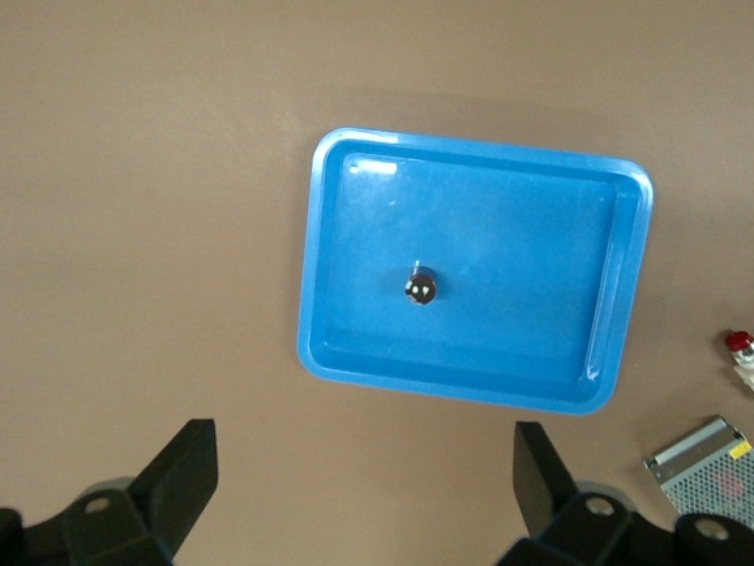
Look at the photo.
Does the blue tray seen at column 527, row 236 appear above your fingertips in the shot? Yes.
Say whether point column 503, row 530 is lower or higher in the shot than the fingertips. Lower.
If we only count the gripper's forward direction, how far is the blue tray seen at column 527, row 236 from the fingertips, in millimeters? 370 millimeters.
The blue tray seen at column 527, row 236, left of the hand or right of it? Right.
